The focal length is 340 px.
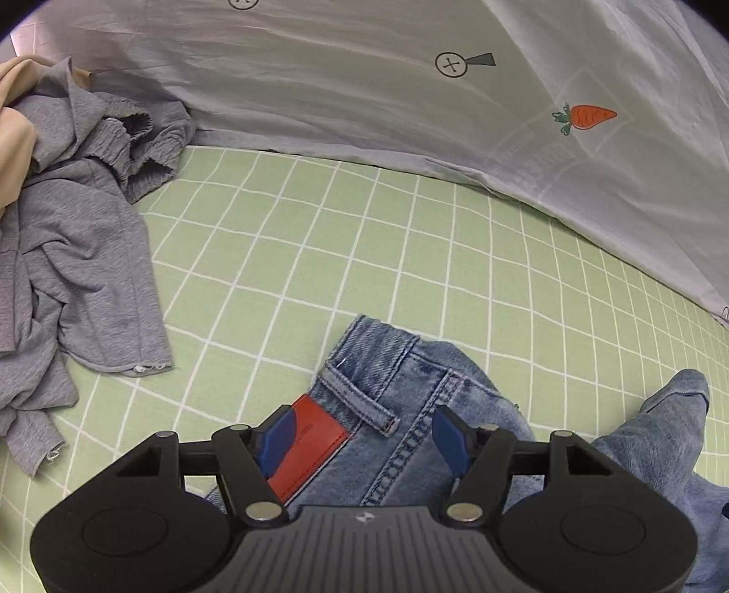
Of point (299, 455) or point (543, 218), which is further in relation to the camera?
point (543, 218)

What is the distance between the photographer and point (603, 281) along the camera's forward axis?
0.974 ft

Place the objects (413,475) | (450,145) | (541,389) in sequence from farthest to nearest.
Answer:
1. (450,145)
2. (541,389)
3. (413,475)

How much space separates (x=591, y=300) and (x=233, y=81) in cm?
41.6

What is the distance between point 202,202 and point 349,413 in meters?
0.221

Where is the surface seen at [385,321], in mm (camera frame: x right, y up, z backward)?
(17, 5, -238)

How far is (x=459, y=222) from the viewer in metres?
0.291

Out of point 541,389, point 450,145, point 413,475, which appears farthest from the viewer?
point 450,145

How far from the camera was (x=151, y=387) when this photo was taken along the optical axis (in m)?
0.194

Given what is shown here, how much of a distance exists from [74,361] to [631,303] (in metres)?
0.534

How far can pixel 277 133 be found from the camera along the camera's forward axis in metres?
0.304

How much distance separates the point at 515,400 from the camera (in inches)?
8.84

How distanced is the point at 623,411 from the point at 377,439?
0.235 metres

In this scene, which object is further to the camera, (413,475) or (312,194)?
(312,194)

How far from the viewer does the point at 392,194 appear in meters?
0.295

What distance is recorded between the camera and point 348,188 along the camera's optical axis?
0.950 ft

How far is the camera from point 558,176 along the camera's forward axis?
295mm

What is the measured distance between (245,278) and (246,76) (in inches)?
8.20

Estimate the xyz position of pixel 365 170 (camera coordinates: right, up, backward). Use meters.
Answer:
(0.004, 0.152, -0.303)

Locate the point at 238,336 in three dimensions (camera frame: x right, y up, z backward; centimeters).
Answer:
(-8.2, -0.5, -21.8)

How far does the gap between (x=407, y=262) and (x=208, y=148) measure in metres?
0.238

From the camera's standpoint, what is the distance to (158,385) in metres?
0.195

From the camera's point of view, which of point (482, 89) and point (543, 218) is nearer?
point (482, 89)
